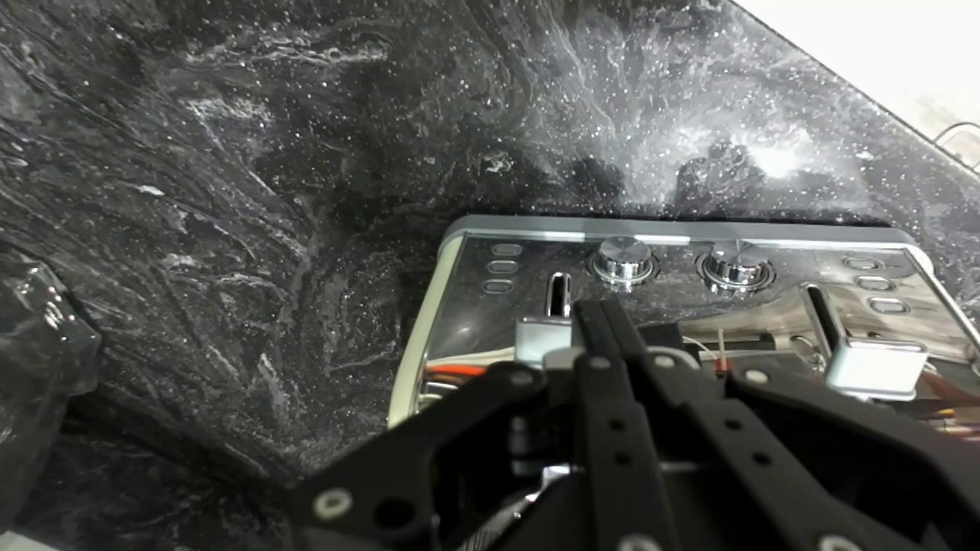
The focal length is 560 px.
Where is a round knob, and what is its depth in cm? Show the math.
Position in the image: (624, 257)
Edge pixels: (592, 259), (653, 259)
Span in pixels = 653 - 592 = 61 px
True span ≈ 3.1 cm
Distance = focal length × true span / span in pixels = 560 × 3.1 / 61 = 28.5 cm
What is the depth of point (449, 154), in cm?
33.5
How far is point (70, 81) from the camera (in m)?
0.349
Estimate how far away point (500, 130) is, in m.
0.323
